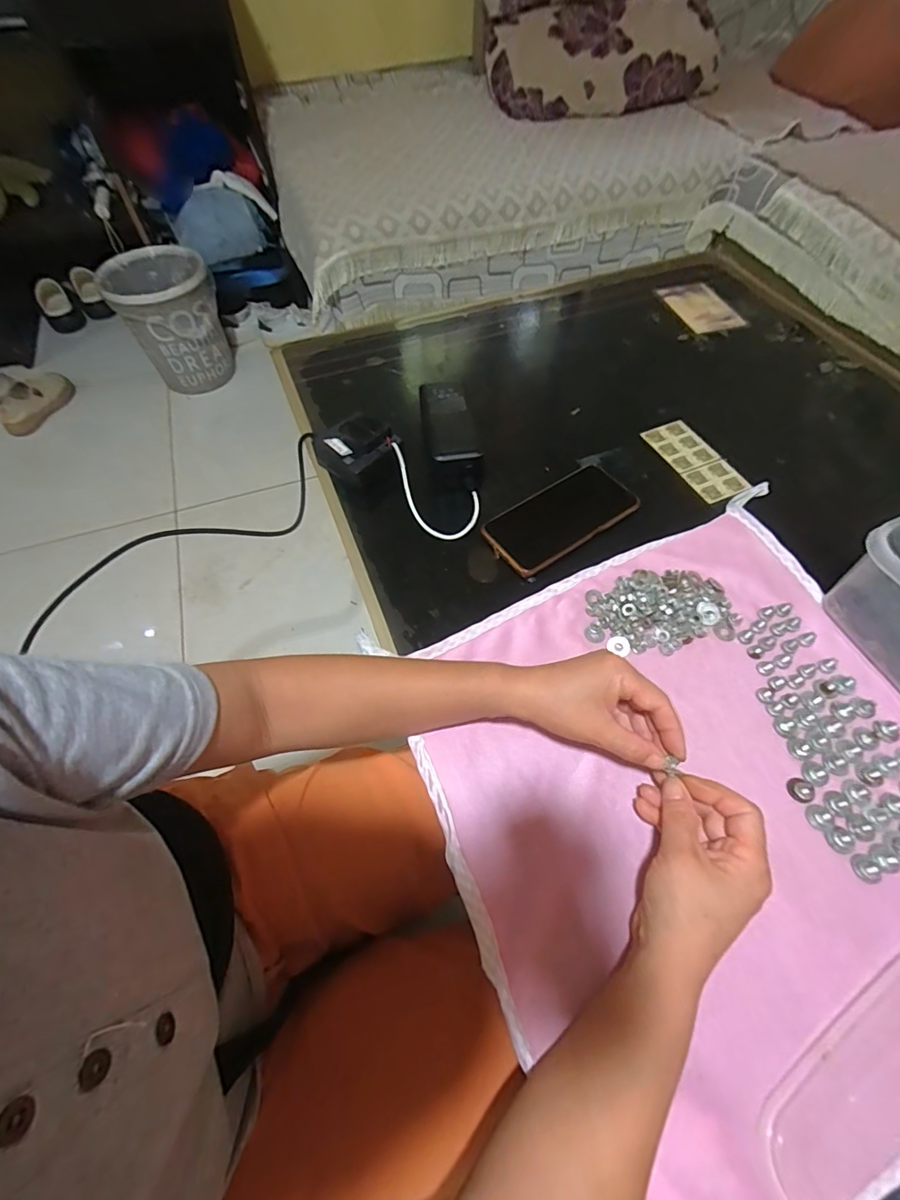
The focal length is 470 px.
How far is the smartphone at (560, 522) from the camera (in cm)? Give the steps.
Edge pixels: (498, 556), (616, 480)
True size across the line of sight: about 15.0 cm
Apparent size = sqrt((616 - 498)^2 + (556 - 480)^2) = 140 px
Depth = focal length * true size / apparent size = 470 * 15.0 / 140 = 50.4 cm
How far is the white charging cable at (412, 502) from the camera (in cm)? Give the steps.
Edge pixels: (390, 448), (480, 505)
True size across the line of sight: about 11.7 cm
Apparent size = sqrt((480 - 390)^2 + (505 - 448)^2) = 107 px
Depth = focal length * true size / apparent size = 470 * 11.7 / 107 = 51.4 cm
